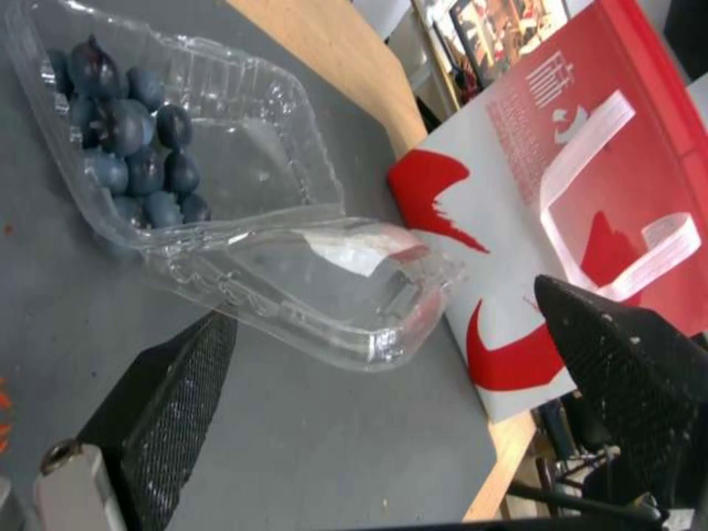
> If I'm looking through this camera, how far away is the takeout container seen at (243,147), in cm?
27.7 cm
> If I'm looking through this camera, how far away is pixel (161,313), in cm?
17.9 cm
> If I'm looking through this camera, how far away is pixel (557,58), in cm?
37.9 cm
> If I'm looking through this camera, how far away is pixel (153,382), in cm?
8.1 cm
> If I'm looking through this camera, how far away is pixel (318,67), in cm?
45.1 cm
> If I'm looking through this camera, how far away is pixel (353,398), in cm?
27.5 cm
